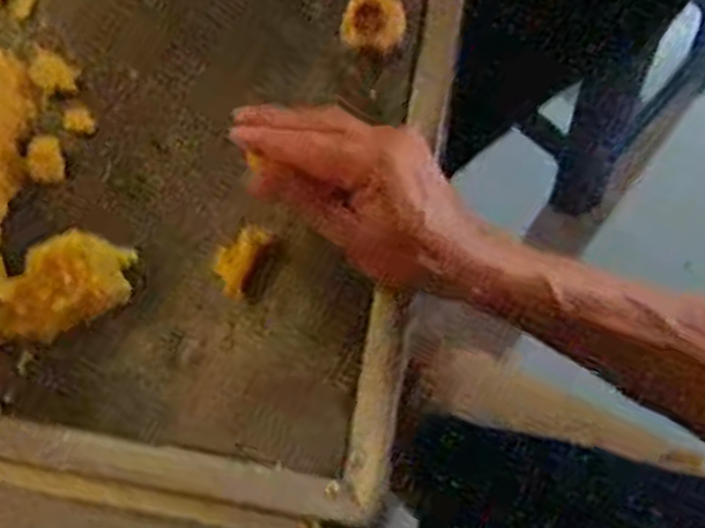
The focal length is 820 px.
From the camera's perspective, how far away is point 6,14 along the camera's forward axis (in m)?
0.578

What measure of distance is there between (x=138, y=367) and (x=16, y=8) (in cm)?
28.1

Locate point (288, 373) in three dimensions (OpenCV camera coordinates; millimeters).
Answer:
(-38, 65, 485)

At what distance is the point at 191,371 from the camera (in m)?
0.494

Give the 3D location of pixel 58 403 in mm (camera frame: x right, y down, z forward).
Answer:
(-175, 83, 490)

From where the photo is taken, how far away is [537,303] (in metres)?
0.466

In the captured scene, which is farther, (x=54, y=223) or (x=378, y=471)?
(x=54, y=223)

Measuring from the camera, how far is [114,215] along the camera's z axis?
52.7cm

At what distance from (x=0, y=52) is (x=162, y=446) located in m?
0.298

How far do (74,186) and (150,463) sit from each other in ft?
0.624

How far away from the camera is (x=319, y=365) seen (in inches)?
19.03

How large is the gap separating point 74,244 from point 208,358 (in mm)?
107

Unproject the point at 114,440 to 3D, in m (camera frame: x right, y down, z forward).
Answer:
(-0.138, 0.103, 0.479)

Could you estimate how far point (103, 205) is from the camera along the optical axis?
20.92 inches

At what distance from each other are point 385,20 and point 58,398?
0.308m

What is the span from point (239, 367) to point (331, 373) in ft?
0.182

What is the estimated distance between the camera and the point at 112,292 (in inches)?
19.71

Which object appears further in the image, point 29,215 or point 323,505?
point 29,215

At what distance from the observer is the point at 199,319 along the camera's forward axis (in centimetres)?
50.4

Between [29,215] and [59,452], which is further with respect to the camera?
[29,215]

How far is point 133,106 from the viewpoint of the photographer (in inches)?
22.18
